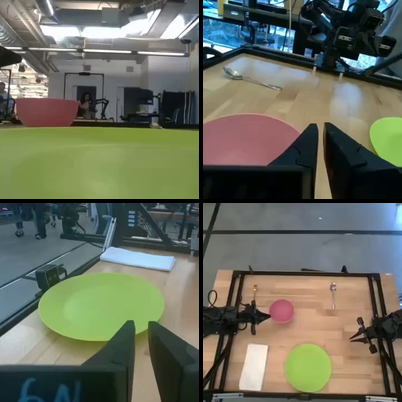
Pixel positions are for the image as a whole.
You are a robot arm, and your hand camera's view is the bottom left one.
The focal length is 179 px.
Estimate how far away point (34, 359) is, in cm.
26.1
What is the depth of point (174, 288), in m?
0.450
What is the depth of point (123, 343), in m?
0.076
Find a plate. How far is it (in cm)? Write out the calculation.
Position in the image: (99, 306)
Edges: (38, 306), (163, 306)
Size in pixels = 163 - 38 = 125 px
Actual size ≈ 24.3 cm
Distance from the camera = focal length · actual size / size in pixels = 179 · 24.3 / 125 = 34.8 cm
